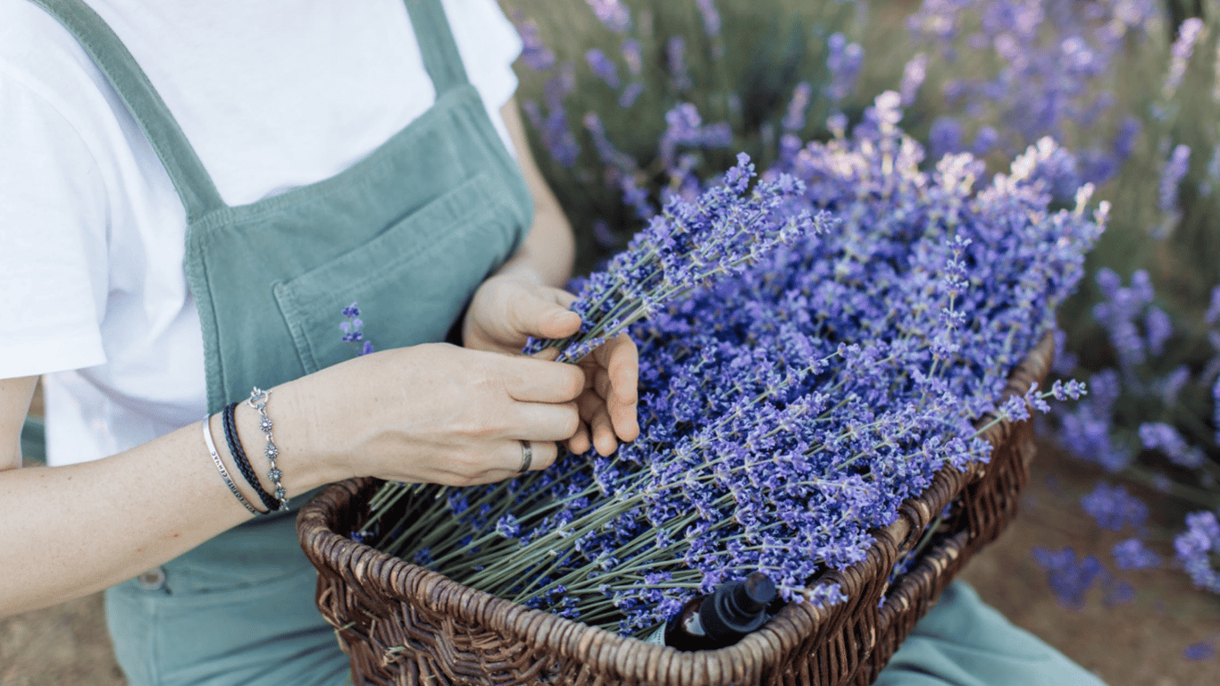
the bracelet at (271,443) measured length: 7 cm
camera-to-bracelet at (271,443) distance: 52 cm
depth to the dark glass bottle: 46 cm
viewer distance to the black braided bracelet at (243,459): 52 cm
